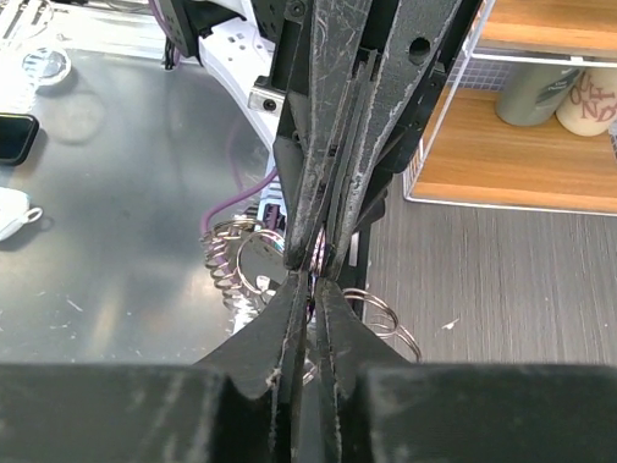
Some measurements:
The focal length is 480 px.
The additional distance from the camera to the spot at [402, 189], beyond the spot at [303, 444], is 138 mm.
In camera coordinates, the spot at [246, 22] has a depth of 503 mm.
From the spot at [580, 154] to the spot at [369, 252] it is 330 mm.
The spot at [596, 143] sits 649 mm from the camera.
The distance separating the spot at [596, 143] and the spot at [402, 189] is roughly 288 mm.
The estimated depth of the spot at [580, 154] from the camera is 640 mm.
